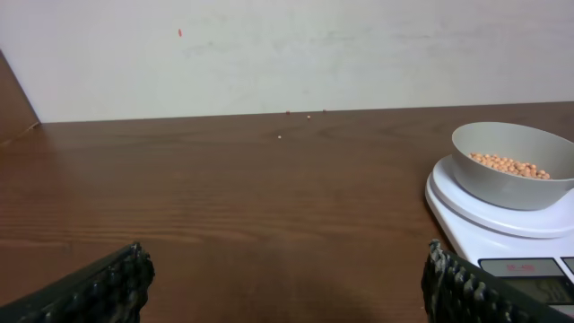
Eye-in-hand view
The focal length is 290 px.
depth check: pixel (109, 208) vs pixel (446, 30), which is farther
pixel (446, 30)
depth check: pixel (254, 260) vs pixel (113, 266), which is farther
pixel (254, 260)
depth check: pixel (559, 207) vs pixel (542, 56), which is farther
pixel (542, 56)
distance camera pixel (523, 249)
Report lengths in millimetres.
approximately 262 mm
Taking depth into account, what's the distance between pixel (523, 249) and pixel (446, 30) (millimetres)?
approximately 419 mm
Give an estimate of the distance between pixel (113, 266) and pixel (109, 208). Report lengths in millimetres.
approximately 345 mm
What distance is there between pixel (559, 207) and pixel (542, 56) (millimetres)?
approximately 420 mm
